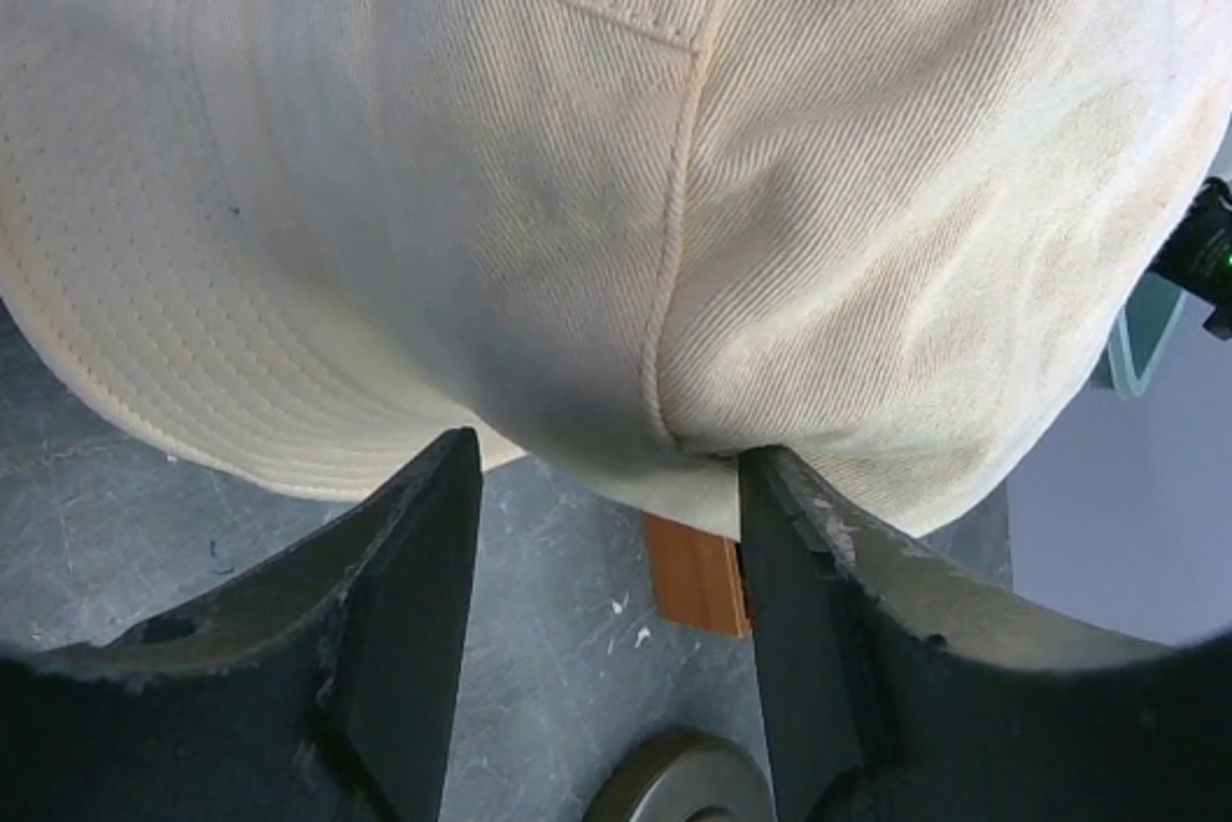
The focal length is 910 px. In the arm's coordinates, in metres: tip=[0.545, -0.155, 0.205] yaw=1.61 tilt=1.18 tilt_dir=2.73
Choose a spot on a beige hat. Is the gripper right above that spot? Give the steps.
Beige hat: at (634, 119)
Spot straight below the gripper: (605, 439)
Offset right in the image ~ -0.030 m (measured parallel to the ground, though from here the point appears right of the landing spot)
Offset up in the image ~ 0.039 m
Image right, in the arm's axes = (cos(yaw), sin(yaw)) = (cos(1.61), sin(1.61)) = (-0.039, 0.999)
Image up, in the arm's axes = (-sin(yaw), cos(yaw)) = (-0.999, -0.039)
Move = offset right * image right + offset up * image up = -0.030 * (-0.039, 0.999) + 0.039 * (-0.999, -0.039) = (-0.038, -0.031) m
Target = tip + move = (0.545, -0.155) + (-0.038, -0.031) = (0.507, -0.186) m
Distance to move = sqrt((-0.038)**2 + (-0.031)**2) = 0.049 m
Lined up (within 0.02 m)? 0.049 >= 0.02, so no
